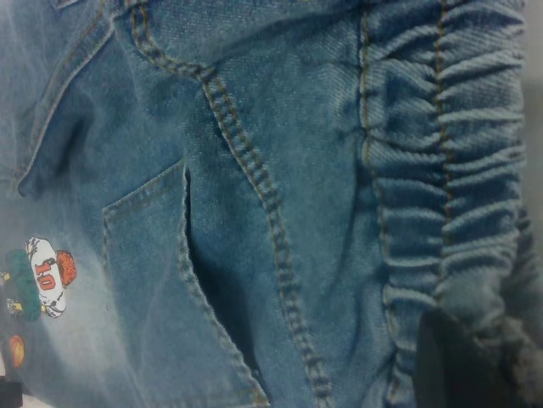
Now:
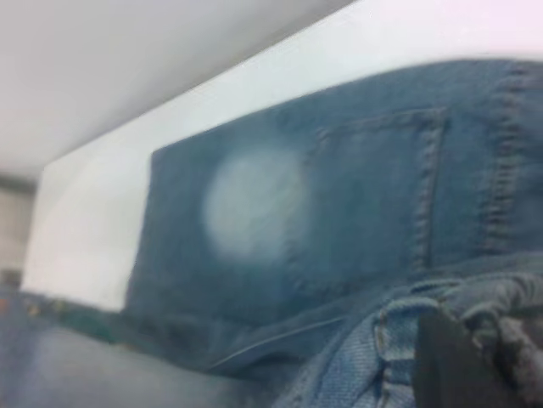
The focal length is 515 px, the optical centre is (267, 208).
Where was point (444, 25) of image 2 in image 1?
out of view
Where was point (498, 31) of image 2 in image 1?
out of view
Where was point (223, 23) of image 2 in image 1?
out of view
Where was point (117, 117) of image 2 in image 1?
out of view
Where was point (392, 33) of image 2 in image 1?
out of view
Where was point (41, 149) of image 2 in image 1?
out of view
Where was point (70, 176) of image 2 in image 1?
out of view
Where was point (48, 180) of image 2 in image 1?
out of view
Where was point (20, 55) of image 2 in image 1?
out of view
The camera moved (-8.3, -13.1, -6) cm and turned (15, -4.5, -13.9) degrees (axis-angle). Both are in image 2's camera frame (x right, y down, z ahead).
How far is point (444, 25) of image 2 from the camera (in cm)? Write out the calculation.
Same point in image 1: out of view, so can't triangulate
Depth ≈ 31.5 cm
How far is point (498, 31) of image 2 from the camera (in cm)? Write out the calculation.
Same point in image 1: out of view, so can't triangulate
Depth ≈ 28.4 cm
